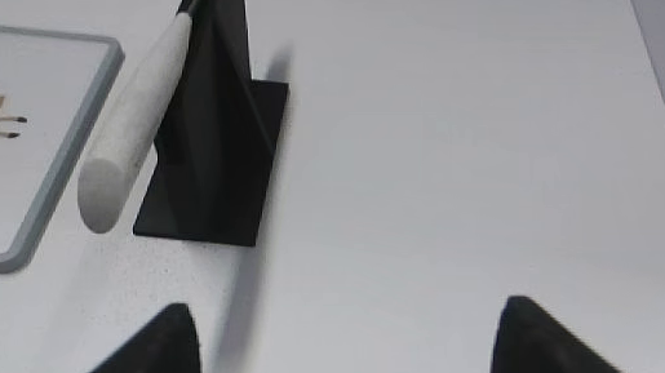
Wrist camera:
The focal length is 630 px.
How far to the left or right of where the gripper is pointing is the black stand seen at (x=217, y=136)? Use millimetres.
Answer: My estimate is 77 mm to the left.
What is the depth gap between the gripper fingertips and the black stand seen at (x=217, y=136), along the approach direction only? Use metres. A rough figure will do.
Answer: It's 0.28 m.
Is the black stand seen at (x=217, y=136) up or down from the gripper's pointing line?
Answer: It's down.
